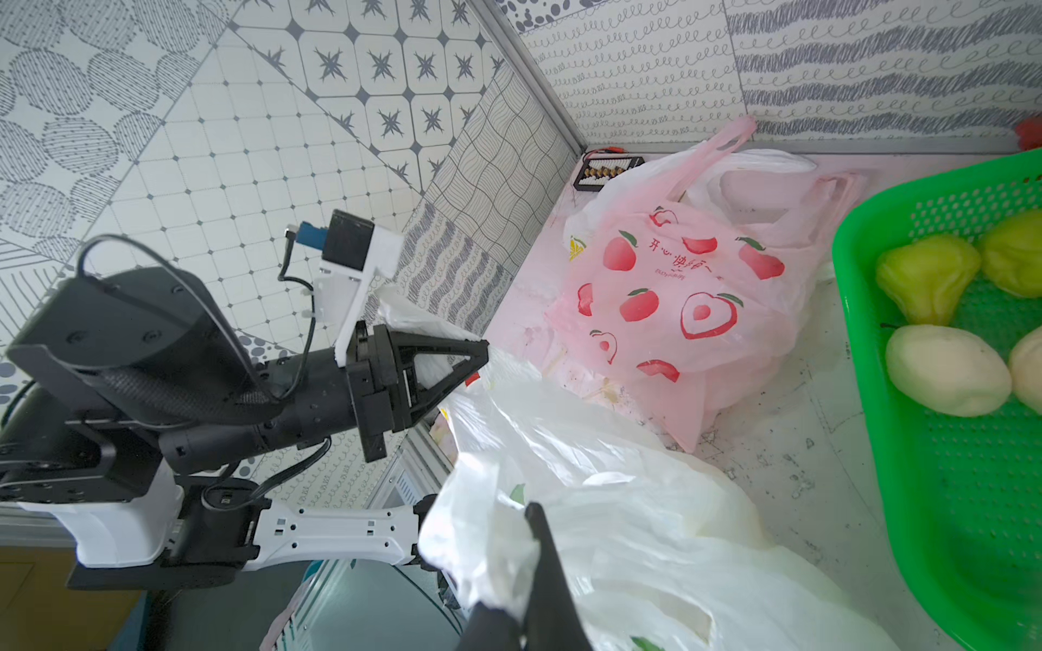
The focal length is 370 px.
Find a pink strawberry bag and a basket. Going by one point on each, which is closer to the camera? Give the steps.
Pink strawberry bag: pixel (678, 306), depth ≈ 47.2 cm
Basket: pixel (931, 486), depth ≈ 33.7 cm
Comparison: 33.7 < 47.2
Closer to the camera: basket
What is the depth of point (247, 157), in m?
0.532
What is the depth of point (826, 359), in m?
0.426
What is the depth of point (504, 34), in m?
0.703
